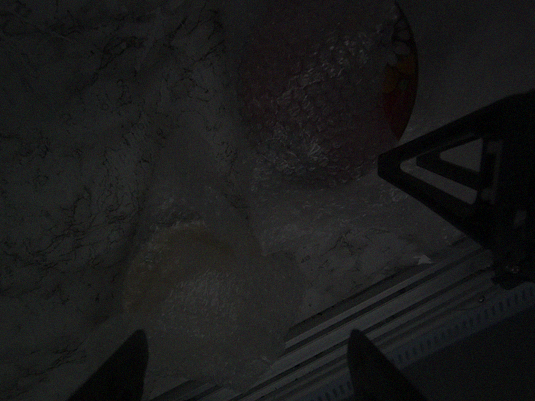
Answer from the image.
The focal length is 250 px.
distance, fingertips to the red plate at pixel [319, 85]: 19.0 cm
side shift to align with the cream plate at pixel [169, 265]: Left by 6.6 cm
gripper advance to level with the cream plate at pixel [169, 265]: 11.7 cm
